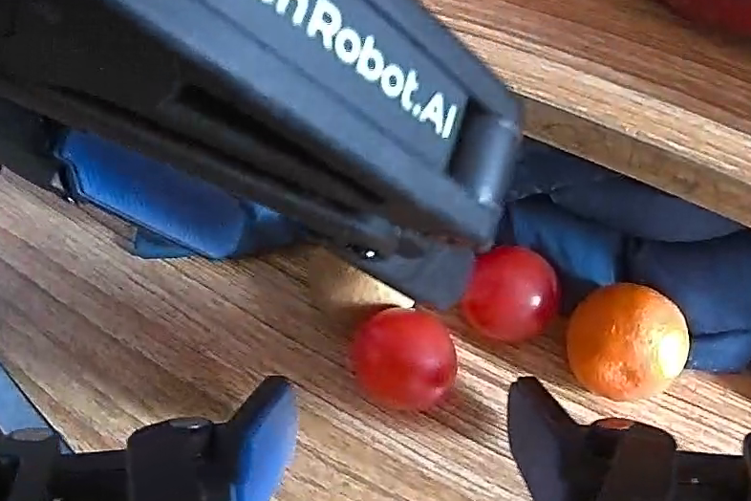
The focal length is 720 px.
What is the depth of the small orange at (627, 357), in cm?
17.5
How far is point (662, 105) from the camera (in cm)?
14.6
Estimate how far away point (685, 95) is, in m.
0.148
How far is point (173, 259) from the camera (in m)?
0.209
